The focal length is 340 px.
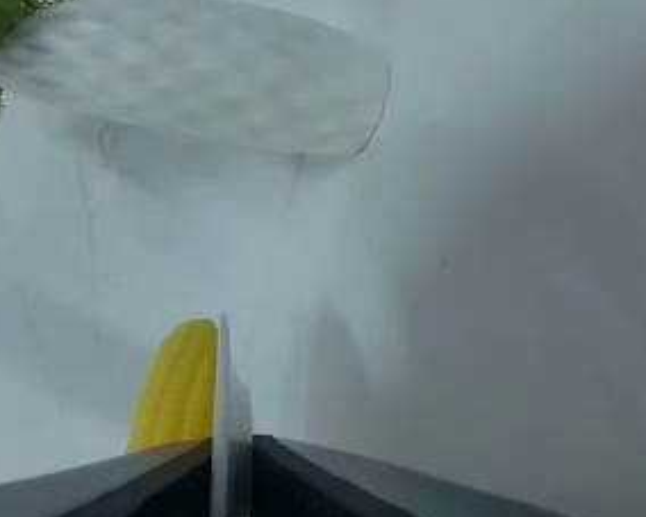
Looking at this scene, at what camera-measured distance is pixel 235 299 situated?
0.408 metres

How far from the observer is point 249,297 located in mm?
410

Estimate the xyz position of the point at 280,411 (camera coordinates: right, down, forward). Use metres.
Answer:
(-0.029, 0.117, 0.247)

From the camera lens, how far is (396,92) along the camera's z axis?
0.533ft

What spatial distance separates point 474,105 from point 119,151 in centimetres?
30.0

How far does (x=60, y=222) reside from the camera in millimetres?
303

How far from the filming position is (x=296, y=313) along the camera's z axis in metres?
0.260

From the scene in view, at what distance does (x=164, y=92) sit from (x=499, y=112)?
134 mm

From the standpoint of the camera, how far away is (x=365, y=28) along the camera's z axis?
20.7 cm

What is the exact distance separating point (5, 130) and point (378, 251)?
36.2cm

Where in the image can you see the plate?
(230, 468)

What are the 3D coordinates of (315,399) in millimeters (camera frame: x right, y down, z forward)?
(-3, 83, 194)

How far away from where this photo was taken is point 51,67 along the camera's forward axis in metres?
0.118

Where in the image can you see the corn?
(176, 388)

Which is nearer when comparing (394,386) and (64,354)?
(394,386)

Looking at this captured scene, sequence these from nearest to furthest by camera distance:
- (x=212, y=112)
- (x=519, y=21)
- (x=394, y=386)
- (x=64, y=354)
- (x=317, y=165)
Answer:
(x=519, y=21), (x=394, y=386), (x=212, y=112), (x=317, y=165), (x=64, y=354)

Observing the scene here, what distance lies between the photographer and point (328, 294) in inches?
8.20

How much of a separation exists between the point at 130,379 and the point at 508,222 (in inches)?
21.59

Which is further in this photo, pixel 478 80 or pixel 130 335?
pixel 130 335
